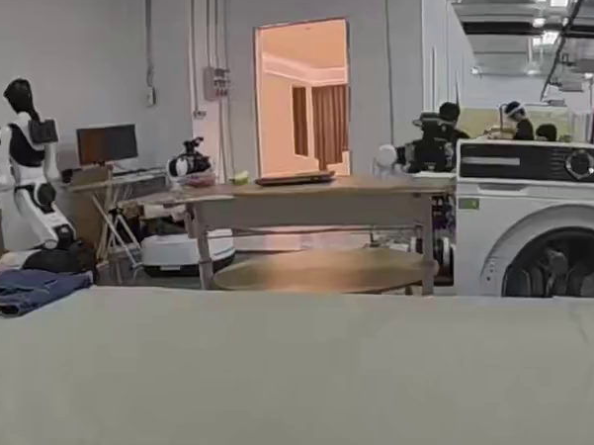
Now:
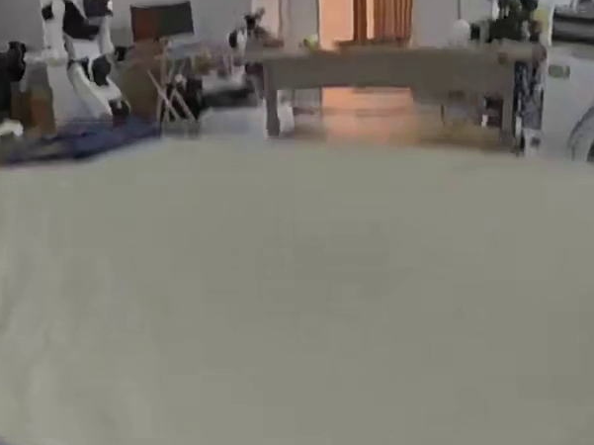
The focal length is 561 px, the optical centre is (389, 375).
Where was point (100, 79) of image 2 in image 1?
[46, 205]
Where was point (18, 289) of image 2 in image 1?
out of view
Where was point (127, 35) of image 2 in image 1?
[74, 157]
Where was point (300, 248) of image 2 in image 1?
[193, 437]
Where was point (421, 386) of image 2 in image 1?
out of view
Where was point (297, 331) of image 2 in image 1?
out of view
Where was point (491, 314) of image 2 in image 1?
out of view
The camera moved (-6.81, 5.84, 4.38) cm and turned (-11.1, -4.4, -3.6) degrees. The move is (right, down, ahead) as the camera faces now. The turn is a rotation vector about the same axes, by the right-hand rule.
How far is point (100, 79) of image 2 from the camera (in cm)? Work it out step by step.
Match in image 1: (46, 205)
Lens distortion: too large to triangulate
Estimated depth: about 311.3 cm
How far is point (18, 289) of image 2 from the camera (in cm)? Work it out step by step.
Match in image 1: out of view, so can't triangulate
Estimated depth: about 42.0 cm
